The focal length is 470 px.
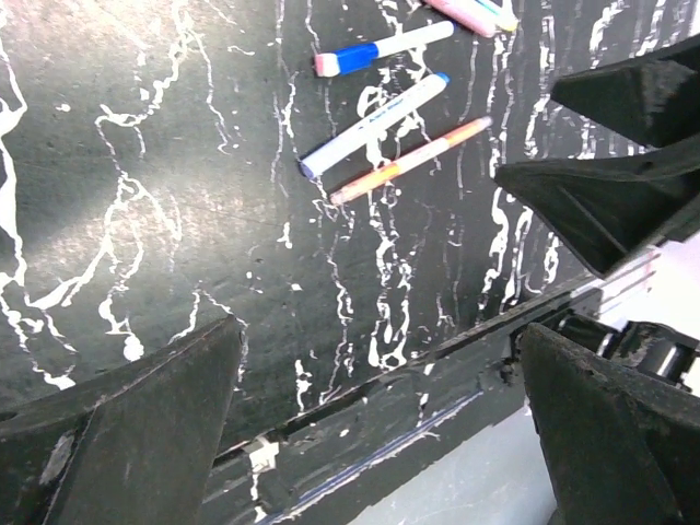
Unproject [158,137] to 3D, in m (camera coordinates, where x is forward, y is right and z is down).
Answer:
(0.226, -0.088, -0.058)

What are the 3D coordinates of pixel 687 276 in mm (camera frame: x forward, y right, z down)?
(676, 512, 21)

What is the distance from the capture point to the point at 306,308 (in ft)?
1.013

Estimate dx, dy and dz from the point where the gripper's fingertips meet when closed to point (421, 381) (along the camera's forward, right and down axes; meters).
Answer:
(0.264, 0.055, 0.084)

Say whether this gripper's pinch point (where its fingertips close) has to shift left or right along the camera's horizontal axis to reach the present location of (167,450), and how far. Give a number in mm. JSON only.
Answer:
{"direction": "left", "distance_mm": 48}

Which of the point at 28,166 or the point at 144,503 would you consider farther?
the point at 28,166

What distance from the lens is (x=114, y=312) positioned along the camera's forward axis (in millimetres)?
236

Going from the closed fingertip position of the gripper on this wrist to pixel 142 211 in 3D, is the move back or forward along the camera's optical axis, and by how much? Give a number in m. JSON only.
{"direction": "forward", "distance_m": 0.082}

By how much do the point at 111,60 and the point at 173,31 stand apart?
1.21 inches

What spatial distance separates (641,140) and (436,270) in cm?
17.0

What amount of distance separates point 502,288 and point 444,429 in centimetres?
14.9

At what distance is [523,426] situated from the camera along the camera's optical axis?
572 mm

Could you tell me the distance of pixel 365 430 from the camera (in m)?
0.386

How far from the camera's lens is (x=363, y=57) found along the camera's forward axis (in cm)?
26.8

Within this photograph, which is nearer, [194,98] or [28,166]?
[28,166]

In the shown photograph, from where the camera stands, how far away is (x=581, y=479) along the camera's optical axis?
0.319 feet

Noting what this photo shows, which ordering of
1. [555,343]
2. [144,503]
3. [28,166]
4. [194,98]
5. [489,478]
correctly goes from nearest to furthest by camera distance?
[144,503]
[555,343]
[28,166]
[194,98]
[489,478]

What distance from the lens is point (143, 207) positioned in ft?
0.758

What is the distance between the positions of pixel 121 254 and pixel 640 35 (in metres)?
0.546

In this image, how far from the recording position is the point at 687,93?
25.1cm

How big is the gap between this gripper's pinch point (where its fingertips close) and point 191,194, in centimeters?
14.0

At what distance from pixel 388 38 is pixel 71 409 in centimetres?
26.9

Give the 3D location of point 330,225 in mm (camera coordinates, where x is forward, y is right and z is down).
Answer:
(302, -11, -23)

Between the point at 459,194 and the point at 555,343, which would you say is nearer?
the point at 555,343

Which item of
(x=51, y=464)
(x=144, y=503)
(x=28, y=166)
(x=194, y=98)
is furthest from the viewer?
(x=194, y=98)

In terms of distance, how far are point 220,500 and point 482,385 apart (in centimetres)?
28.0

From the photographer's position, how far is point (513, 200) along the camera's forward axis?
421mm
